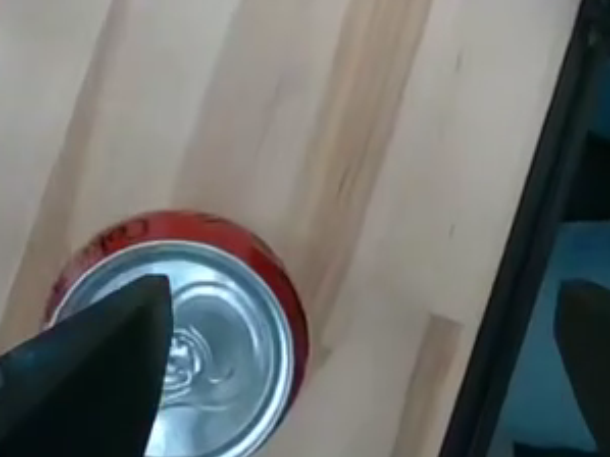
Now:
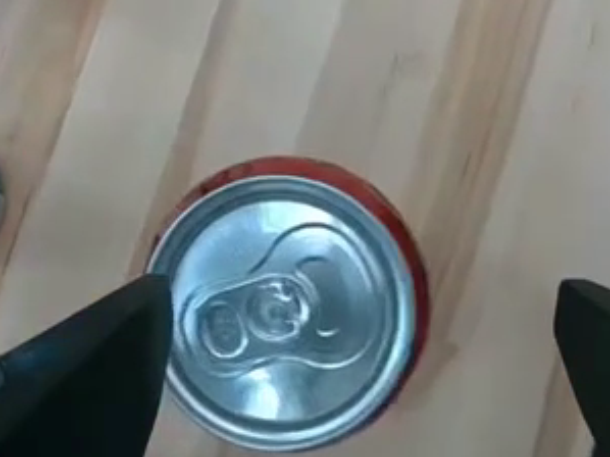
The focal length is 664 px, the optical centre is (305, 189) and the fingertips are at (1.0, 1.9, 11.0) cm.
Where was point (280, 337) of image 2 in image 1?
[175, 386]
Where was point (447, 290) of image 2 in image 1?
[325, 293]
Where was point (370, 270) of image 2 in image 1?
[253, 318]
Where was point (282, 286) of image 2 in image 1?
[177, 341]
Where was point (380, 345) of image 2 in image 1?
[264, 385]
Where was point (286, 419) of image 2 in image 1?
out of view
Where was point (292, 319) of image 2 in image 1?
[186, 370]
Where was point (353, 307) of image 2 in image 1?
[240, 354]
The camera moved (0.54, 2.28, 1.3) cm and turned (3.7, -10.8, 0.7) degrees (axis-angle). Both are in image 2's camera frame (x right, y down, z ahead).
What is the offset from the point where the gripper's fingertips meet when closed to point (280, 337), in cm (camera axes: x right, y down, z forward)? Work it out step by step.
In image 1: (175, 386)
Lens distortion: small
Without the rotation = (175, 386) rotated by (-3.7, 10.8, -0.7) degrees = (303, 430)
Parallax in y = 430 − 337 = 93 px
Pixels from centre = 430 − 189 = 241 px
Depth = (focal length × move down − pixels from centre × move ahead) / parallax = (664 × 2.28 − 241 × 1.3) / 93 = (1513.92 − 313.3) / 93 = 1200.62 / 93 = 12.9 cm
Right of the camera = (x − centre x) × depth / focal length = (280 − 305) × 12.9 / 664 = -0.5 cm
Down from the camera = (y − centre y) × depth / focal length = (337 − 189) × 12.9 / 664 = 2.9 cm
From the fingertips = (right, down, depth) − fingertips = (-0.5, 2.9, 12.9) − (1.0, 1.9, 11.0) = (-1.5, 1.0, 1.9) cm
Between the fingers? maybe
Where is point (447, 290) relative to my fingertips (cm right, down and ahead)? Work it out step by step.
In image 1: (325, 293)
Lens distortion: small
Without the rotation = (325, 293) rotated by (-3.7, 10.8, -0.7) degrees = (455, 340)
Parallax in y = 340 − 290 = 50 px
Pixels from centre = 340 − 189 = 151 px
Depth = (focal length × move down − pixels from centre × move ahead) / parallax = (664 × 2.28 − 151 × 1.3) / 50 = (1513.92 − 196.3) / 50 = 1317.62 / 50 = 26.4 cm
Right of the camera = (x − centre x) × depth / focal length = (447 − 305) × 26.4 / 664 = 5.6 cm
Down from the camera = (y − centre y) × depth / focal length = (290 − 189) × 26.4 / 664 = 4.0 cm
From the fingertips = (right, down, depth) − fingertips = (5.6, 4.0, 26.4) − (1.0, 1.9, 11.0) = (4.6, 2.1, 15.4) cm
Between the fingers? no
